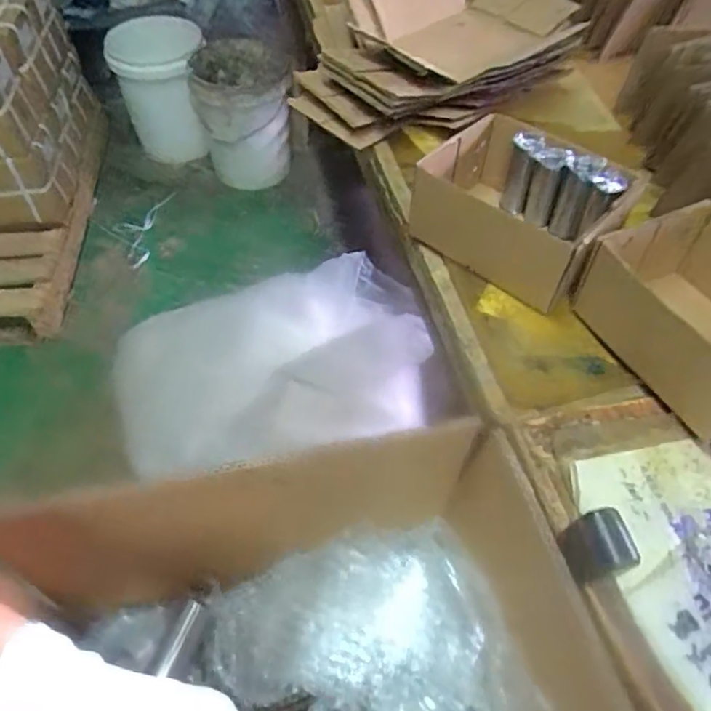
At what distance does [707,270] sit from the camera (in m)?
0.611

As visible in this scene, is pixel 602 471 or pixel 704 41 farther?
pixel 704 41

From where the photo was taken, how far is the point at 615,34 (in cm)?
95.4

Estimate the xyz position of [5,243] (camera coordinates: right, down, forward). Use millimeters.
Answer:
(-1031, -331, 1696)

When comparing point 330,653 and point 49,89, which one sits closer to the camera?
point 330,653

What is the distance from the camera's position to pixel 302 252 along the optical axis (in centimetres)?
190.8

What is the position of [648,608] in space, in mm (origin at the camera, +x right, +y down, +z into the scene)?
(217, 187, 426)

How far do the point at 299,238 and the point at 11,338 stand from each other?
3.092 ft

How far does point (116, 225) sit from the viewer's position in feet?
6.468

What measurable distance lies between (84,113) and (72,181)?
1.195 feet

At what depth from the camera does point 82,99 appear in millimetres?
2056

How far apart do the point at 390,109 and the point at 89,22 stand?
179.4 cm

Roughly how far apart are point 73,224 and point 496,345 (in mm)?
1685

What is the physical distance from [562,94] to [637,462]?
2.021ft

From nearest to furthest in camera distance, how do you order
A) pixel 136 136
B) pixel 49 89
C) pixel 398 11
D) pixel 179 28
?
pixel 398 11
pixel 49 89
pixel 179 28
pixel 136 136

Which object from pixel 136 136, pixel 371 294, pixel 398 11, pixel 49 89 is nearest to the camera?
pixel 398 11

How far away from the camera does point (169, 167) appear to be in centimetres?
222.5

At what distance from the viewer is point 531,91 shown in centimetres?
81.3

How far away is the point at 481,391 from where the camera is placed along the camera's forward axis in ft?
1.819

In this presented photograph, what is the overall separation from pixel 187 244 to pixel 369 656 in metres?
1.645

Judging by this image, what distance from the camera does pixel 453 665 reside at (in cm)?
47.7

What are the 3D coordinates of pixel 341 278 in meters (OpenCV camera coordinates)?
(-0.037, -0.203, 1.509)
